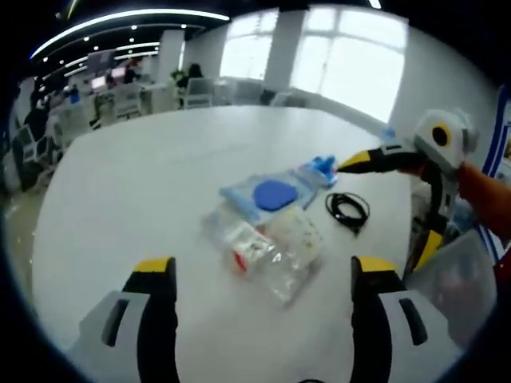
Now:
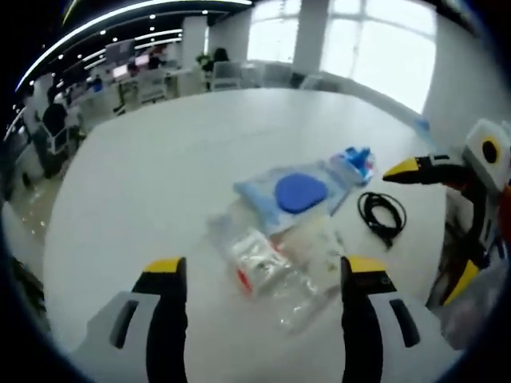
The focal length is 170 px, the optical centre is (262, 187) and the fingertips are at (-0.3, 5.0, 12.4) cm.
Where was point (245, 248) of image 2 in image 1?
[237, 235]
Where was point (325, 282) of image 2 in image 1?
[305, 257]
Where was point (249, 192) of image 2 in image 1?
[233, 195]
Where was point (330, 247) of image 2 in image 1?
[304, 229]
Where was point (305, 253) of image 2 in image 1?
[285, 237]
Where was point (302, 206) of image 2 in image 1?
[277, 205]
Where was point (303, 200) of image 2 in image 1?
[277, 201]
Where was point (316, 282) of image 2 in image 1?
[297, 259]
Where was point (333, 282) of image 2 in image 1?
[311, 257]
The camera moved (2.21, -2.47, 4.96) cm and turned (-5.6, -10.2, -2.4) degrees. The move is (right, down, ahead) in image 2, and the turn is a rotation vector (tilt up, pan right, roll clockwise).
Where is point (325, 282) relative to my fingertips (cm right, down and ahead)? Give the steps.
In image 1: (305, 257)
Lens distortion: too large to triangulate
Estimated depth: about 15.1 cm
Right of the camera: about 6.7 cm
Down from the camera: about 10.0 cm
From the fingertips = (right, down, depth) - fingertips = (6.7, 10.0, 15.1) - (-0.3, 5.0, 12.4) = (7.0, 5.0, 2.7) cm
Would closing now pinch that exact spot? no
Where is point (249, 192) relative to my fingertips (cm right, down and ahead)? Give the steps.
In image 1: (233, 195)
Lens distortion: small
Without the rotation = (233, 195) rotated by (5.6, 10.2, 2.4) degrees = (264, 178)
Disparity in x = 264 - 249 = 15 px
Pixels from centre = 264 - 262 = 2 px
Depth = (focal length * move right - pixels from centre * move ahead) / disparity = (170 * 2.21 - 2 * 4.96) / 15 = (375.7 - 9.92) / 15 = 365.78 / 15 = 24.4 cm
Right of the camera = (x - centre x) * depth / focal length = (249 - 262) * 24.4 / 170 = -1.9 cm
Down from the camera = (y - centre y) * depth / focal length = (192 - 187) * 24.4 / 170 = 0.7 cm
From the fingertips = (right, down, depth) - fingertips = (-1.9, 0.7, 24.4) - (-0.3, 5.0, 12.4) = (-1.6, -4.3, 12.0) cm
Would closing now pinch that exact spot? no
